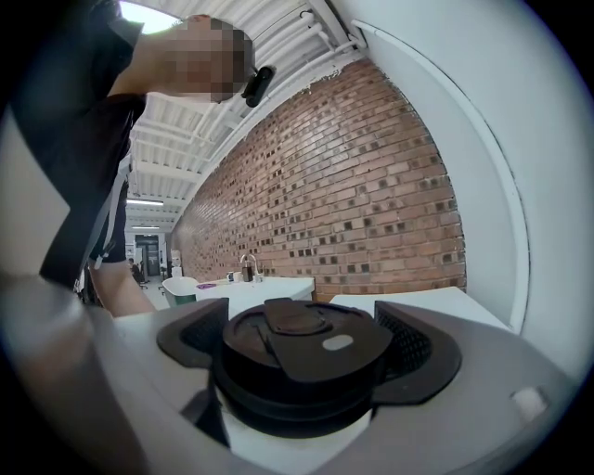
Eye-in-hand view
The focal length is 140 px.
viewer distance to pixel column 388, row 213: 0.636 m
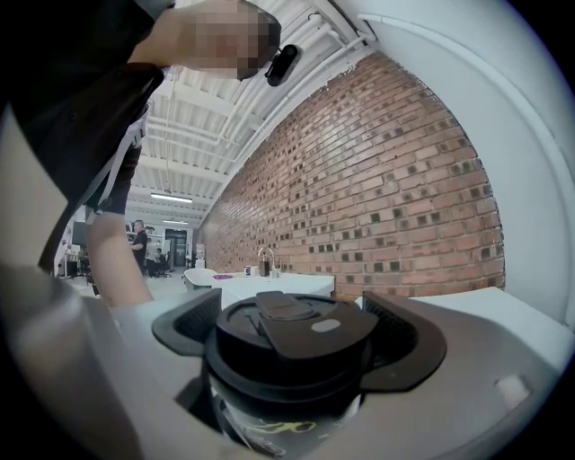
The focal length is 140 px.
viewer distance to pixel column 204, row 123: 1.618 m
